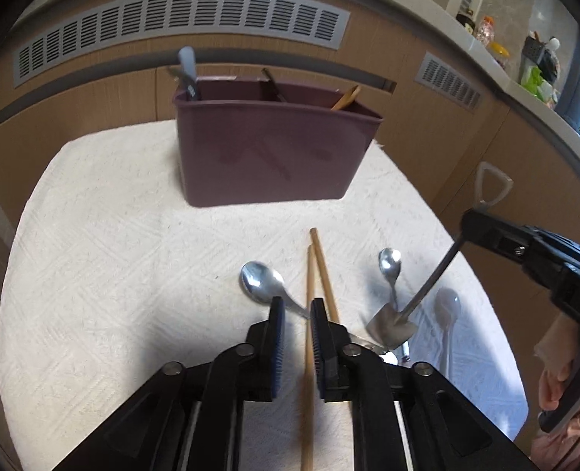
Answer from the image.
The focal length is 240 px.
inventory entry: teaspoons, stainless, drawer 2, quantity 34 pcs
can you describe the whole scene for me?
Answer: a white table has spoons and thin wooden sticks lying on it, with a dark maroon box holding more utensils at the far end. black gripper fingers come up from the bottom, and another black robot arm reaches in from the right holding a metal utensil. behind the table there's wood paneling with vents and a counter with some colorful items on it.
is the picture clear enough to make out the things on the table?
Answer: yes, it's well lit and the items on the table are easy to make out.
Of the spot at pixel (232, 244) and the spot at pixel (359, 53), which one is farther from the camera? Tell me briefly.
Answer: The spot at pixel (359, 53) is further.
How far off is the spot near (101, 219) from the maroon utensil holder near (271, 149)? Tell me briefly.
Answer: About 17.8 cm, straight-line.
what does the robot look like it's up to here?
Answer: it seems to be sorting utensils between the tabletop and the maroon box.
Tell me which of the maroon utensil holder near (271, 149) and the spot at pixel (303, 440) is more distant from the lens. Tell me briefly.
Answer: The maroon utensil holder near (271, 149) is deeper.
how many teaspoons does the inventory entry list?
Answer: 34 pcs
Say which is more distant from the camera: the spot at pixel (382, 133) or the spot near (101, 219). Tell me briefly.
Answer: The spot at pixel (382, 133) is the more distant one.
